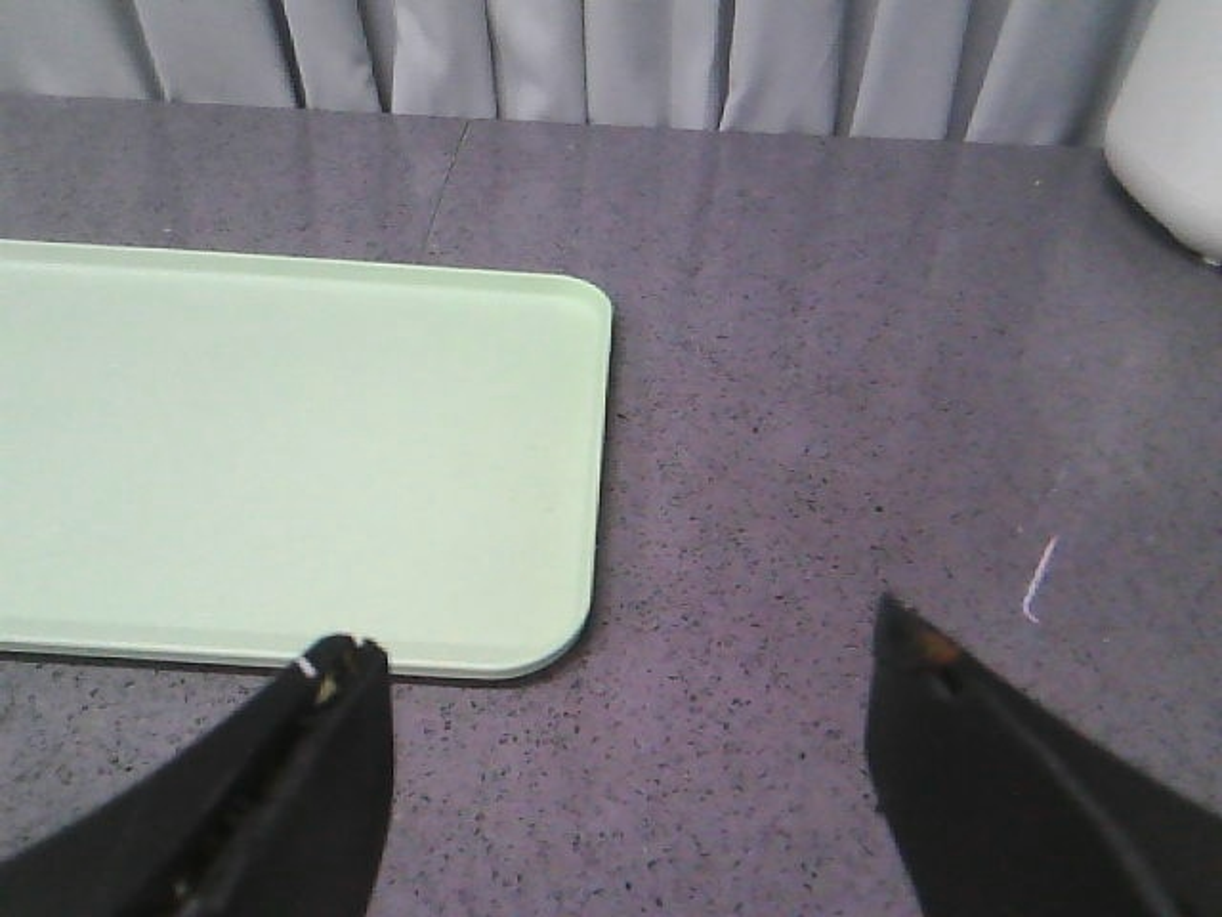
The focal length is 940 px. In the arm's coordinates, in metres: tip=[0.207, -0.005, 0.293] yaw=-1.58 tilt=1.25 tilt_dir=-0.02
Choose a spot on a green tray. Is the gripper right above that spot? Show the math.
Green tray: pixel (264, 453)
Going straight down, the gripper lands: below the image
Error right in the image: about -0.152 m
Error up in the image: about 0.250 m
Image right, in the arm's axes = (cos(yaw), sin(yaw)) = (cos(-1.58), sin(-1.58)) = (-0.009, -1.000)
Image up, in the arm's axes = (-sin(yaw), cos(yaw)) = (1.000, -0.009)
Move = error right * image right + error up * image up = -0.152 * (-0.009, -1.000) + 0.250 * (1.000, -0.009) = (0.251, 0.150) m
Goal = tip + move = (0.207, -0.005) + (0.251, 0.150) = (0.458, 0.145) m
Distance to move = sqrt(0.251^2 + 0.150^2) = 0.292 m
Lined up (within 0.02 m)? 0.292 >= 0.02, so no
